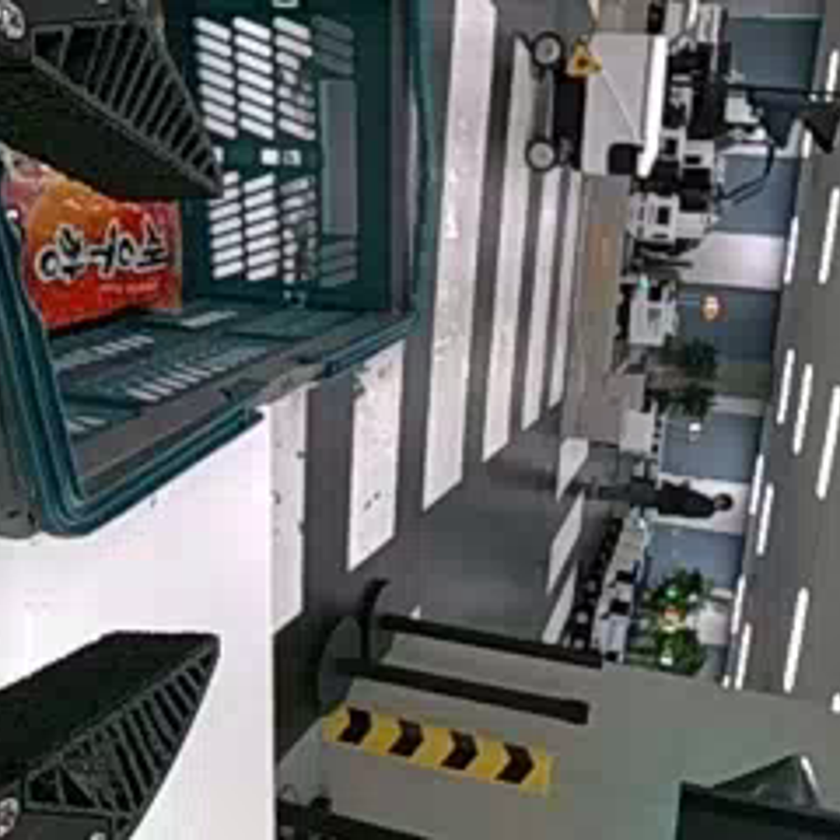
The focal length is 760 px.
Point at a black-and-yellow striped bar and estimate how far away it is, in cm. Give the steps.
Position in the image: (435, 747)
Edge pixels: (328, 722), (549, 774)
Size in pixels = √((549 − 328)² + (774 − 722)²) = 227 px
Actual size ≈ 77.5 cm
Distance = focal length × actual size ÷ size in pixels = 760 × 77.5 ÷ 227 = 259.5 cm
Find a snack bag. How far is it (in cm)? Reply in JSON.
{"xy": [99, 243], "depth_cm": 36.4}
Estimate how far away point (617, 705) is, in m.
2.86
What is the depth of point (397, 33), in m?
0.41
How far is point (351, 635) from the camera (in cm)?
264.0
